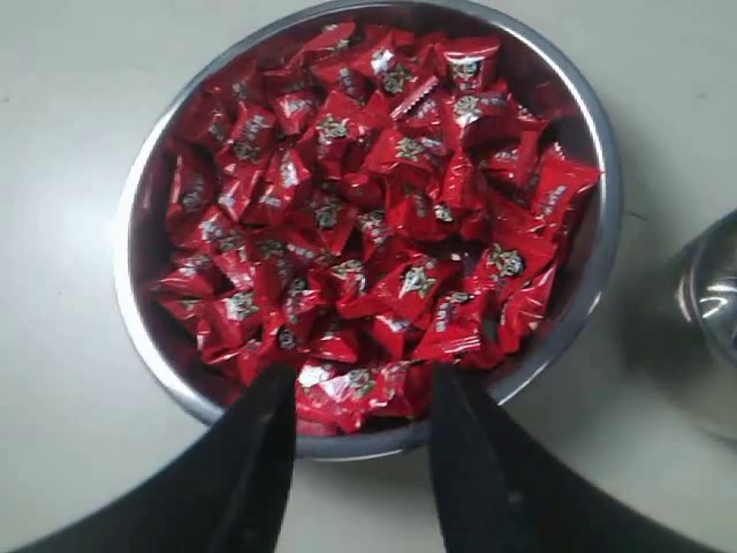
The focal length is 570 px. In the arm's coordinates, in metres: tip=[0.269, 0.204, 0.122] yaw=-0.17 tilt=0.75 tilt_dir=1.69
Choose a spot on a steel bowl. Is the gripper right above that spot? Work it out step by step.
Steel bowl: at (531, 60)
Spot straight below the gripper: (439, 434)
Offset right in the picture ≈ 0.052 m
Offset up in the picture ≈ 0.171 m
Picture right, in the arm's axes = (cos(yaw), sin(yaw)) = (cos(-0.17), sin(-0.17)) = (0.986, -0.169)
Picture up, in the arm's axes = (-sin(yaw), cos(yaw)) = (0.169, 0.986)
Move = offset right × picture right + offset up × picture up = 0.052 × (0.986, -0.169) + 0.171 × (0.169, 0.986) = (0.080, 0.160) m
New position = tip + move = (0.269, 0.204) + (0.080, 0.160) = (0.349, 0.364) m
Length of the move = √(0.080² + 0.160²) = 0.179 m
Lined up (within 0.02 m)? 0.179 ≥ 0.02, so no
